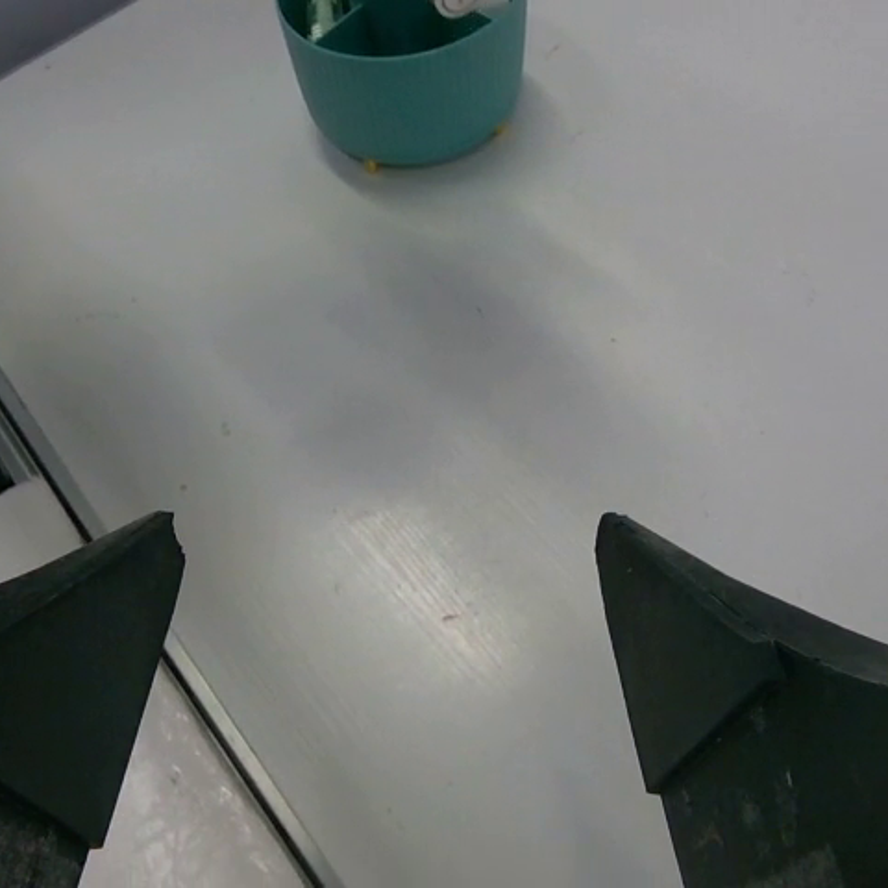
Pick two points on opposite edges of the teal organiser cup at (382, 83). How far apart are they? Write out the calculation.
Real span: about 13.6 cm
Edges: (298, 83), (520, 83)
Span in pixels = 520 - 298 = 222 px
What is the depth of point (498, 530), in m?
0.366
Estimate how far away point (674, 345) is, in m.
0.401
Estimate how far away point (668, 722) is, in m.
0.107
